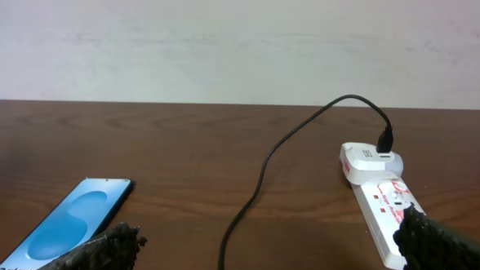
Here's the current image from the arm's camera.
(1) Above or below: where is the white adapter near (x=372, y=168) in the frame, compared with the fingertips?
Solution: The white adapter near (x=372, y=168) appears above the fingertips in the frame.
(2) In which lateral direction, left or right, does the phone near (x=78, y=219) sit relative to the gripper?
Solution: Confirmed: left.
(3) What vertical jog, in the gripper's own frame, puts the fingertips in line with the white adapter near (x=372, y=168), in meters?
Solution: Move the gripper 0.094 m down.
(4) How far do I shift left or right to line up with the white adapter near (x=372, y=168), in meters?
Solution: Looks like 0.143 m right.
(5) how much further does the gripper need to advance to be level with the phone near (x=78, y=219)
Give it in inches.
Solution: I'd say 6.7 in.
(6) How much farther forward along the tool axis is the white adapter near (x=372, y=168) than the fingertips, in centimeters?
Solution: Approximately 22.2 cm.
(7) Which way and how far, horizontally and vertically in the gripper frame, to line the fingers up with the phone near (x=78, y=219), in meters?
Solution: You'd move 0.212 m left and 0.135 m down.
